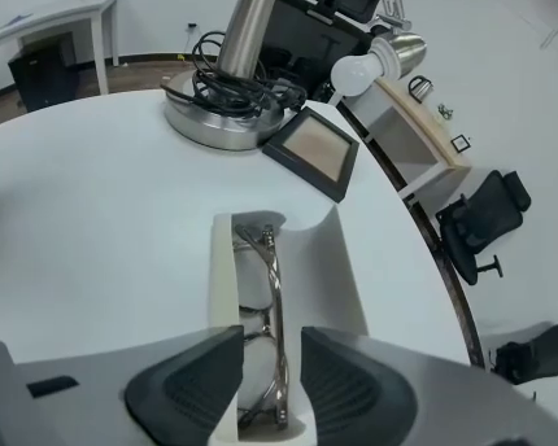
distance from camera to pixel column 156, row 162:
17cm
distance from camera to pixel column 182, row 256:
14cm
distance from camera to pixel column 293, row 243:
19cm
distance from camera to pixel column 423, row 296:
24cm
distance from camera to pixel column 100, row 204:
13cm
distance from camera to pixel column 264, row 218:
19cm
